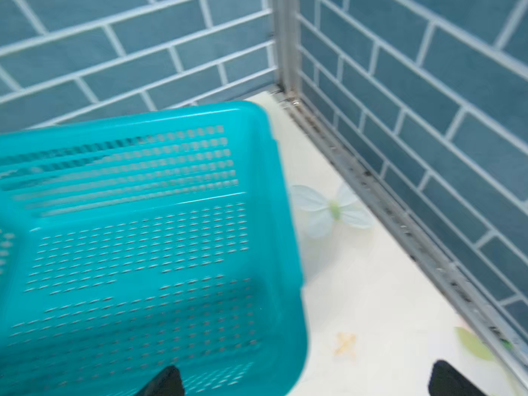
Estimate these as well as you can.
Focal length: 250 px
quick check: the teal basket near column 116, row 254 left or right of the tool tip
Left

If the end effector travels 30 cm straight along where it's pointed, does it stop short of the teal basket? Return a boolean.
False

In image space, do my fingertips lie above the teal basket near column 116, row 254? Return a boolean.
False

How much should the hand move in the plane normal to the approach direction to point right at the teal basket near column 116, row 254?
Left: 23.0 cm, down: 8.4 cm

